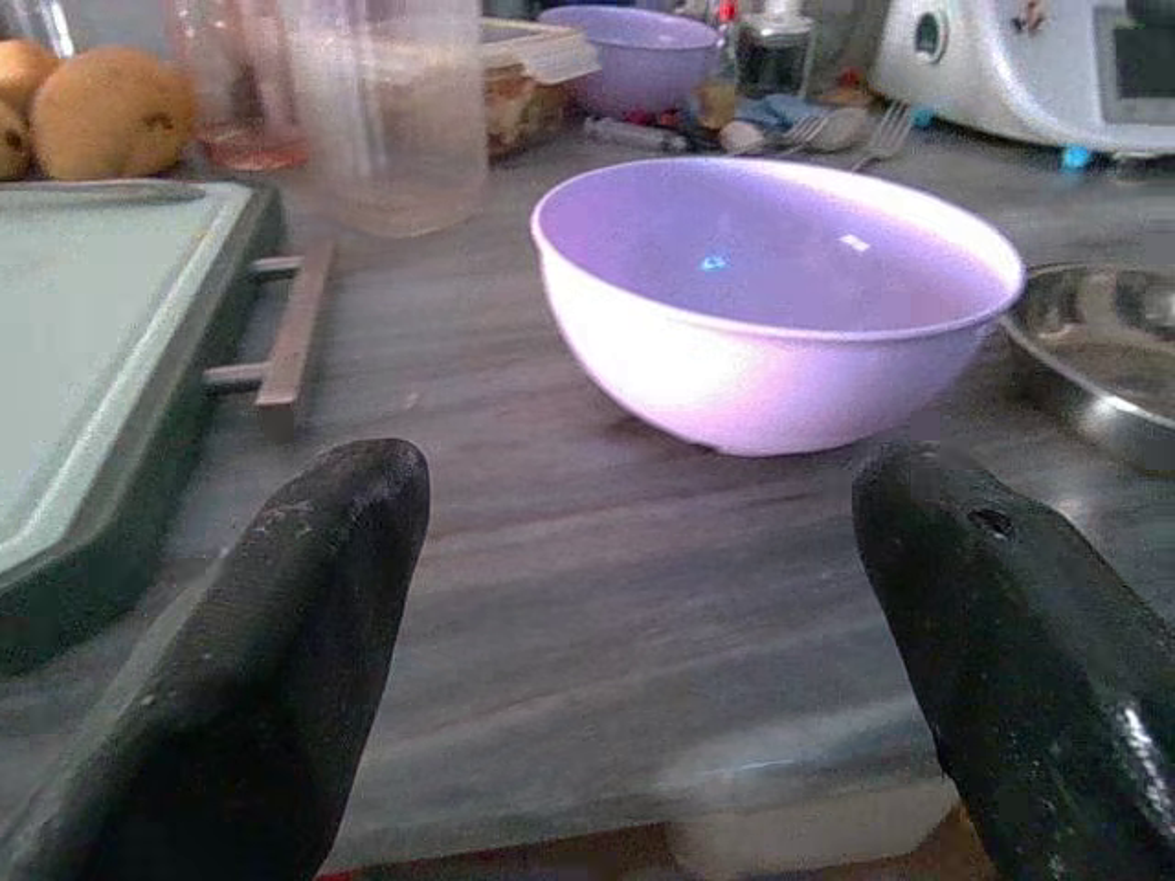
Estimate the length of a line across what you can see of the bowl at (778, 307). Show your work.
Actual span ≈ 11.5 cm
Edge pixels: (549, 307), (1008, 307)
Span in the image = 1008 - 549 = 459 px
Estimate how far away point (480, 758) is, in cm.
14.5
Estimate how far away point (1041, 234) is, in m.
0.414
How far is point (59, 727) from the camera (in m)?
0.147
